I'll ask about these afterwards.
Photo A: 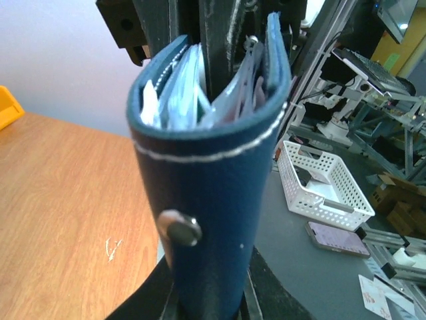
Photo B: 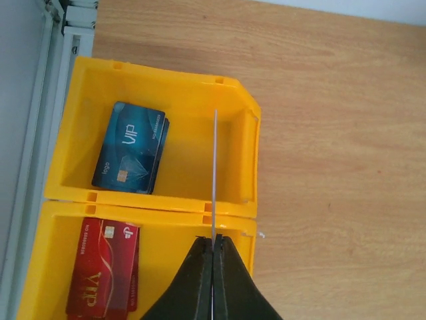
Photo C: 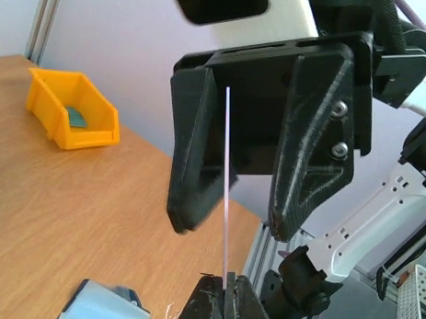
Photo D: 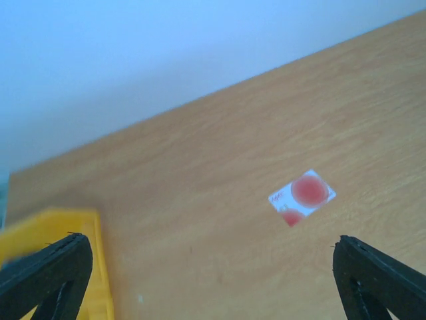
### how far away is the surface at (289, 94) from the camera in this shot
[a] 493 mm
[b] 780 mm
a

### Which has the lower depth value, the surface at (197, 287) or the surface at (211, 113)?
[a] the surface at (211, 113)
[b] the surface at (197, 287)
b

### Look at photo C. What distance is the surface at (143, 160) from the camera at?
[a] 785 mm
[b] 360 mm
a

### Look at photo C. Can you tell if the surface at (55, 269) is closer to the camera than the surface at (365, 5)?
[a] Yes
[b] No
b

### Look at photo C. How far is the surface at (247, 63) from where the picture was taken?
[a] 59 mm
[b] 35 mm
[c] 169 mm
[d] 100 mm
c

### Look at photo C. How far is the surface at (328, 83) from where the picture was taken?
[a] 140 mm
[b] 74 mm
a

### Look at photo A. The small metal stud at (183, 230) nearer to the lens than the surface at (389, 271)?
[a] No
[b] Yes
b

